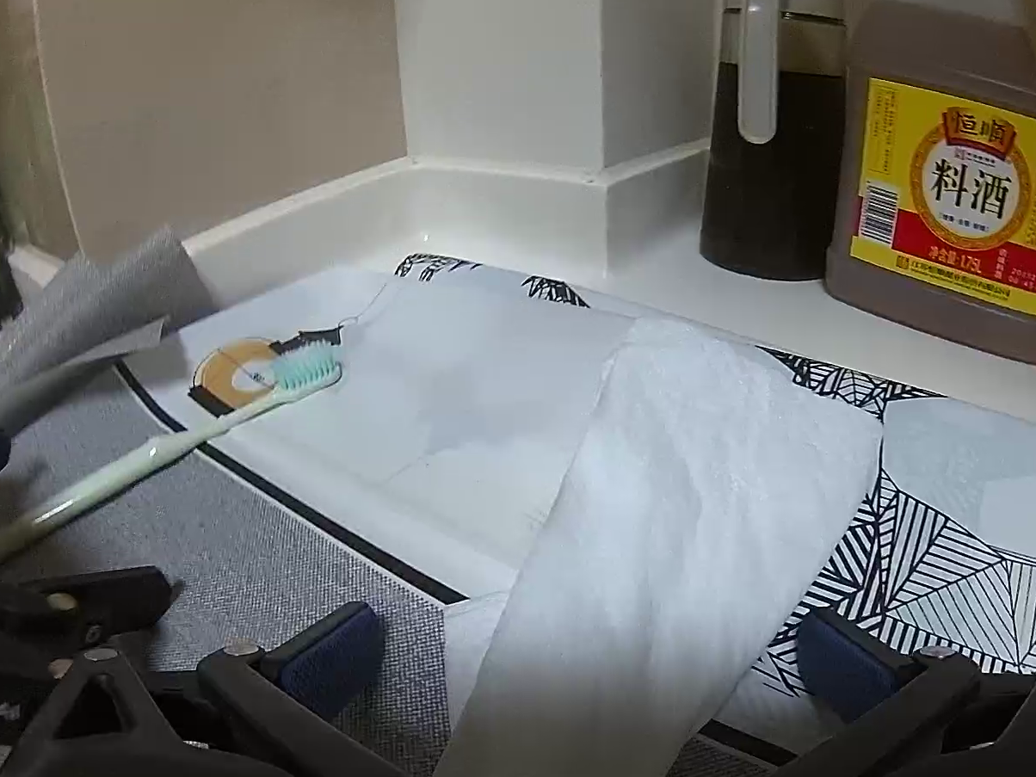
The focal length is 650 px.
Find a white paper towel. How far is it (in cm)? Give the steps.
Location: (713, 485)
Edges: (535, 544), (765, 645)
Apparent span = √((765 - 535)² + (645 - 544)²) = 251 px
Real span ≈ 5.4 cm
Depth = focal length × real span / apparent span = 650 × 5.4 / 251 = 14.0 cm
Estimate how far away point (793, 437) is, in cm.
16.1
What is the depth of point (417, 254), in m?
0.340
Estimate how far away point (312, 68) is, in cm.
29.0
